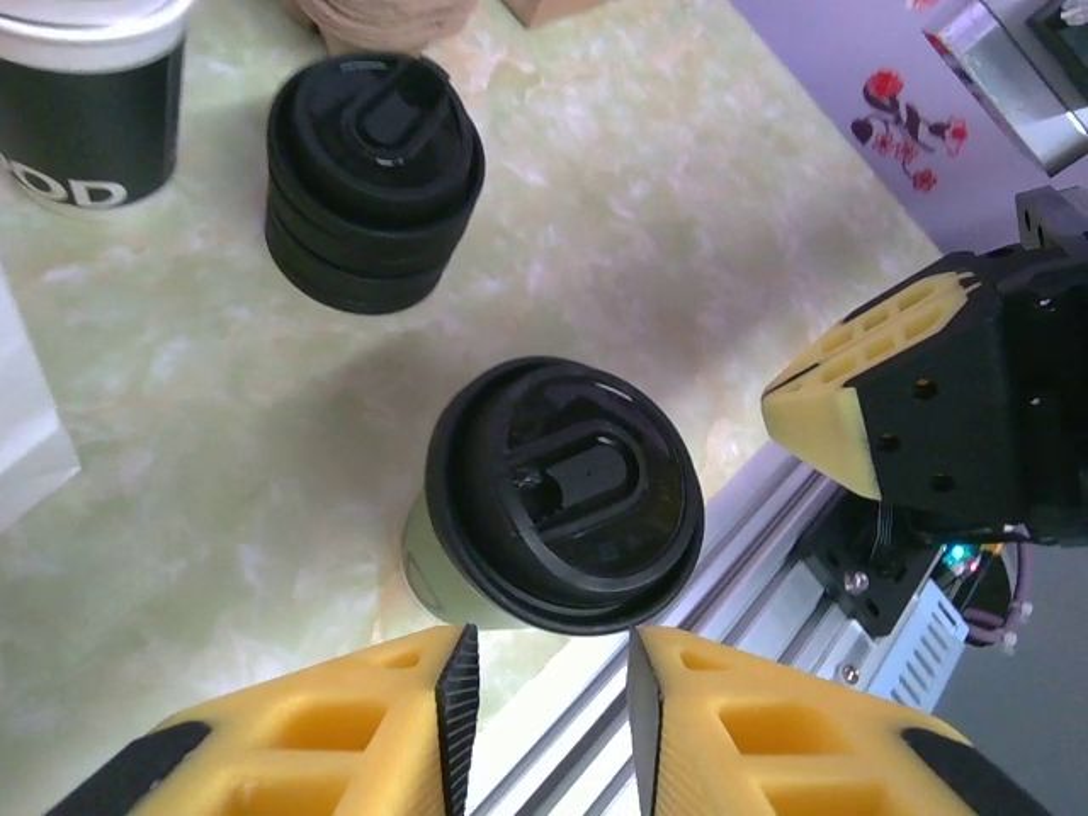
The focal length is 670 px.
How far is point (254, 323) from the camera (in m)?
0.30
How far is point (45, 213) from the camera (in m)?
0.28
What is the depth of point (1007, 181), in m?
0.58
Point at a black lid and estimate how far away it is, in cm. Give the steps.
Location: (383, 135)
Endpoints: (291, 140), (475, 140)
Size in pixels = 475 - 291 = 184 px
Actual size ≈ 7.3 cm
Depth = focal length · actual size / size in pixels = 670 · 7.3 / 184 = 26.6 cm
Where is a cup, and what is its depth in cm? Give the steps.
Location: (556, 514)
Endpoints: (426, 475), (701, 530)
Size in pixels = √((701 - 426)² + (530 - 475)²) = 280 px
Actual size ≈ 8.4 cm
Depth = focal length · actual size / size in pixels = 670 · 8.4 / 280 = 20.1 cm
